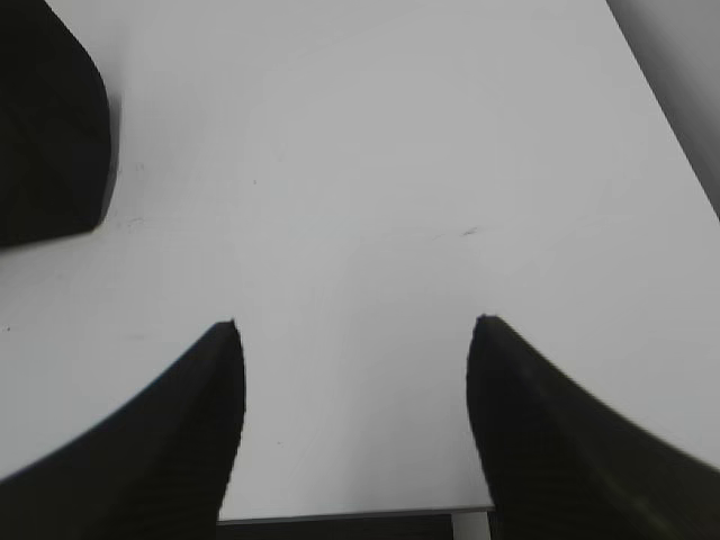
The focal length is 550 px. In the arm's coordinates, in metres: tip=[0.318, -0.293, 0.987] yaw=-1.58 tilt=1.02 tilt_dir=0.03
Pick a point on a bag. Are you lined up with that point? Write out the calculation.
Bag: pixel (45, 135)
Where the gripper would land if lowered straight down: (377, 517)
Error right in the image ≈ -0.207 m
Error up in the image ≈ 0.220 m
Image right, in the arm's axes = (cos(yaw), sin(yaw)) = (cos(-1.58), sin(-1.58)) = (-0.009, -1.000)
Image up, in the arm's axes = (-sin(yaw), cos(yaw)) = (1.000, -0.009)
Move = error right × image right + error up × image up = -0.207 × (-0.009, -1.000) + 0.220 × (1.000, -0.009) = (0.222, 0.205) m
New position = tip + move = (0.318, -0.293) + (0.222, 0.205) = (0.540, -0.088) m
Length of the move = √(0.222² + 0.205²) = 0.302 m
Lined up (within 0.02 m)? 0.302 ≥ 0.02, so no
